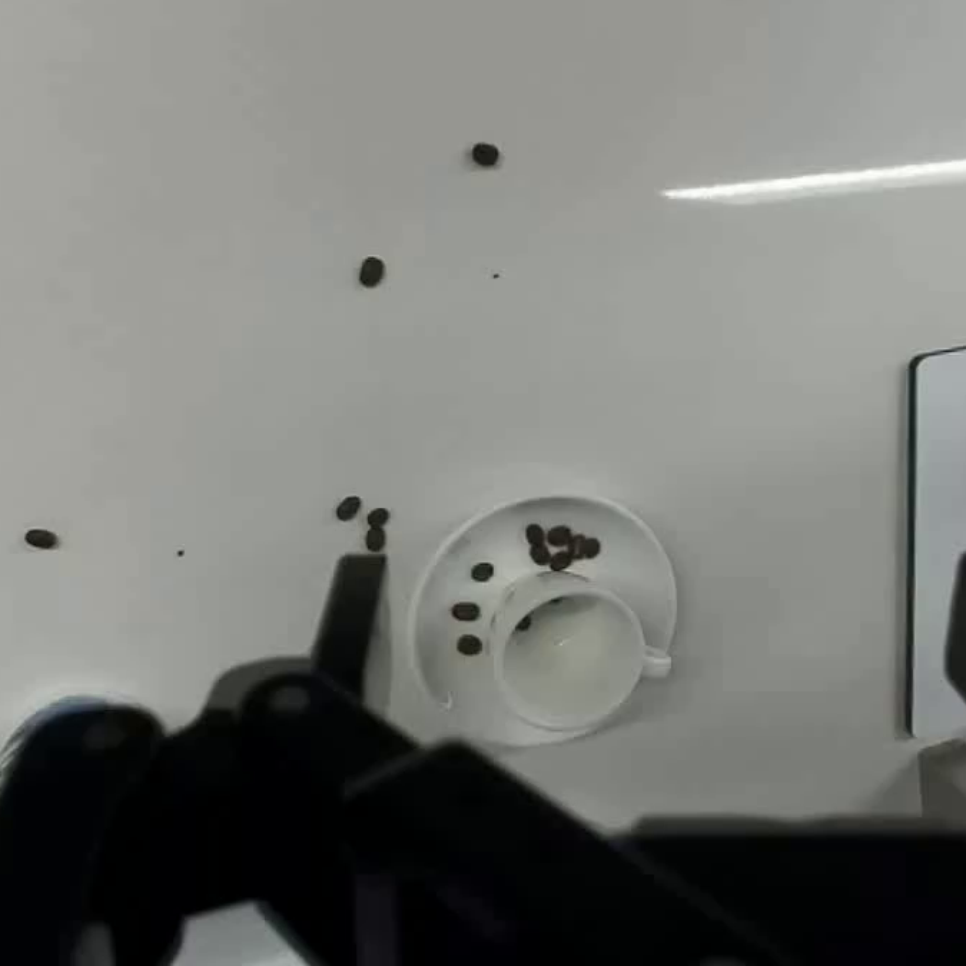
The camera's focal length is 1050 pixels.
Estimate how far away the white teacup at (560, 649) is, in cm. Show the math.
Physical span ~ 6.8 cm
Edges: (501, 694), (623, 602)
Span in the image = sqrt((623 - 501)**2 + (694 - 602)**2) = 153 px
Distance = focal length * physical span / span in the image = 1050 * 6.8 / 153 = 46.7 cm
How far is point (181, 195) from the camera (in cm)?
38.8
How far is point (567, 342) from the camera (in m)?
0.436
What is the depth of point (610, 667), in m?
0.475
